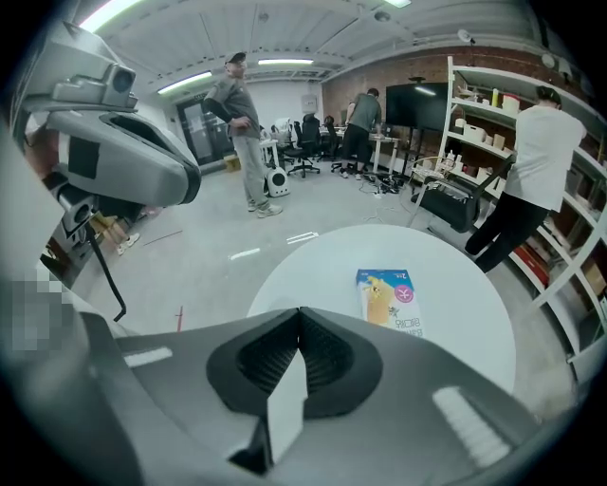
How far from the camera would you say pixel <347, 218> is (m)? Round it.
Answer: 1.46 meters
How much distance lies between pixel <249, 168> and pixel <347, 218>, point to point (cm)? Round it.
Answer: 110 centimeters
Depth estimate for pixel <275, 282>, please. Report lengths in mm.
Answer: 249 millimeters
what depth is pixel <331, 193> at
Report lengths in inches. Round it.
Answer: 76 inches
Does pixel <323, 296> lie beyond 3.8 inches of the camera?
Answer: yes
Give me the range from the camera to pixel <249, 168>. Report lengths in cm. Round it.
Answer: 123 centimeters
